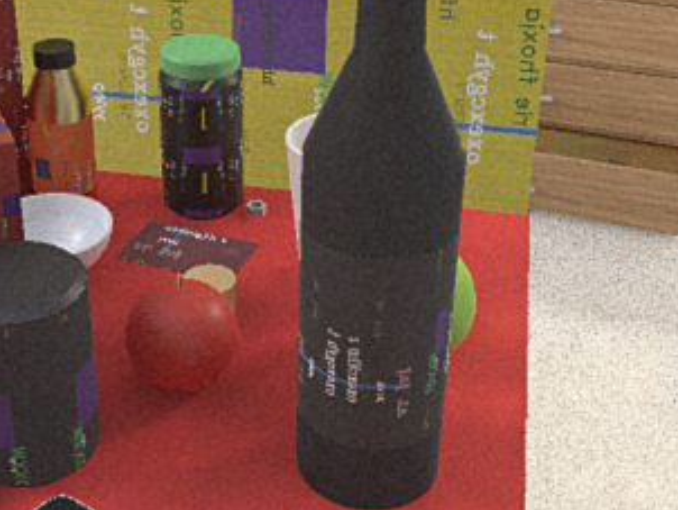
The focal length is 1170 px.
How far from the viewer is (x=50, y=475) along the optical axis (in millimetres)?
607

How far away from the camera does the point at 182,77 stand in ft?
2.578

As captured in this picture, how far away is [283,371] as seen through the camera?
702 mm

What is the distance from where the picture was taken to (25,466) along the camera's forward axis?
598 mm

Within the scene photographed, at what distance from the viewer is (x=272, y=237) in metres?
0.832
